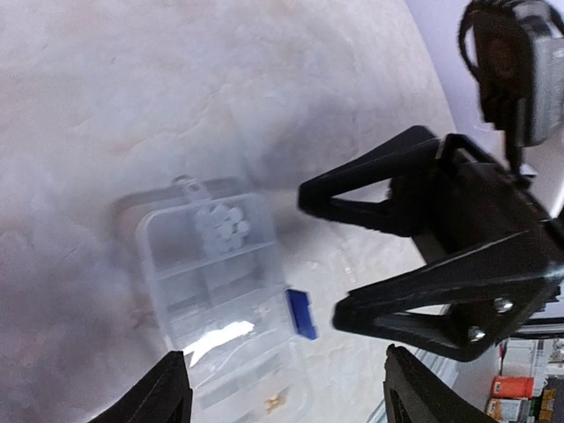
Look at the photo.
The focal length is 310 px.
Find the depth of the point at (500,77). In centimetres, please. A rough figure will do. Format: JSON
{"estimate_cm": 9}
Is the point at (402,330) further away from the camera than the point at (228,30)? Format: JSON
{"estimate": false}
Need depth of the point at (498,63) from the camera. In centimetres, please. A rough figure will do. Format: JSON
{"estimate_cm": 9}
